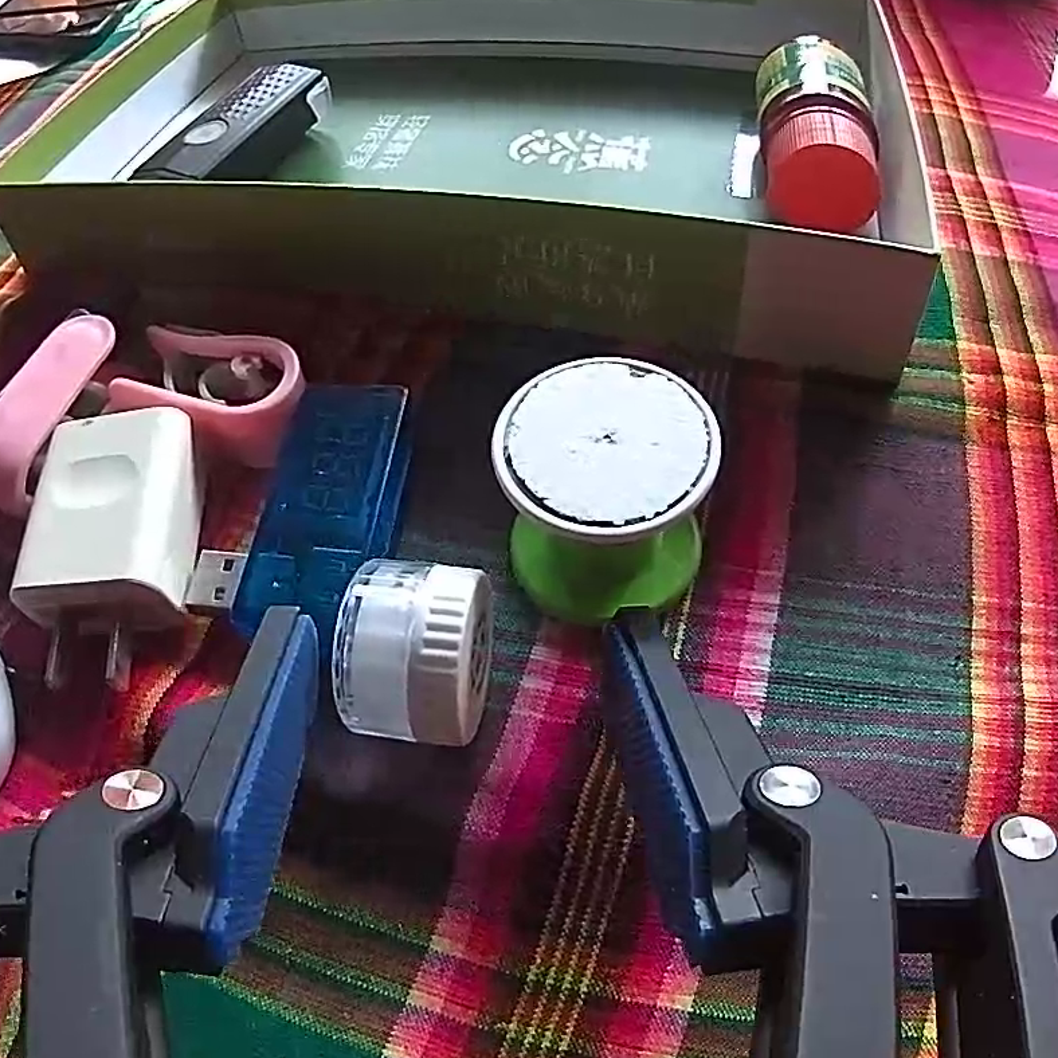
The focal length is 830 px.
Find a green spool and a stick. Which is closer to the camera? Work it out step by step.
Green spool: pixel (604, 492), depth ≈ 11.6 cm
Stick: pixel (255, 116), depth ≈ 22.3 cm
Compare the depths: 11.6 < 22.3
Answer: green spool
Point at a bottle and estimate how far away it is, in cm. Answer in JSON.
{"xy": [819, 142], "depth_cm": 16.6}
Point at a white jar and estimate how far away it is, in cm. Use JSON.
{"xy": [412, 653], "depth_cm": 11.0}
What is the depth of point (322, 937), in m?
0.107
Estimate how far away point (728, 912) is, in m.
0.065
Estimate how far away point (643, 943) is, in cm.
10.0
